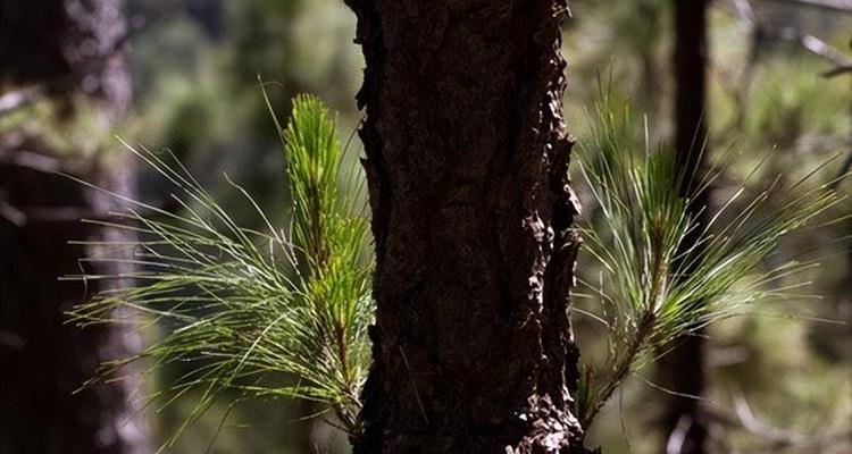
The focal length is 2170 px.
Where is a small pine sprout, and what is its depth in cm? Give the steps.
Pixel: (252, 283)
Edge pixels: (95, 378), (365, 211)
Size in pixels = sqrt((365 - 95)^2 + (378 - 211)^2) = 317 px
Real size ≈ 28.0 cm
Distance = focal length * real size / size in pixels = 2170 * 28.0 / 317 = 191.7 cm
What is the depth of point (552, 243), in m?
1.812
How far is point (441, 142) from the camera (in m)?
1.771
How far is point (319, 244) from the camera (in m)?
1.900
